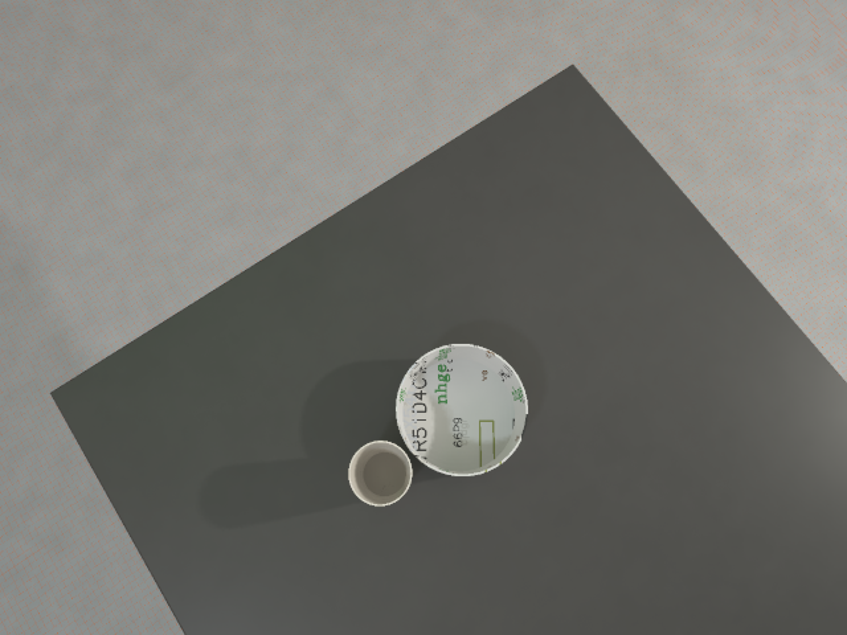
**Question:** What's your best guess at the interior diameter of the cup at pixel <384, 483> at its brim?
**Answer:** 46 mm

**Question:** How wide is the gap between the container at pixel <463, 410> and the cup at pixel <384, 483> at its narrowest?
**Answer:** 6 mm

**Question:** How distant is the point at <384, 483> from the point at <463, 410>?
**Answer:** 93 mm

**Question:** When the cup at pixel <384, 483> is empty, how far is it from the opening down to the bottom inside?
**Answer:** 65 mm

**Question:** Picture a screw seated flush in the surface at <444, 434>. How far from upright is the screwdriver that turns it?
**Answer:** 0 deg

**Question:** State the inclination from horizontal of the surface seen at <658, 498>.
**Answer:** 0 deg

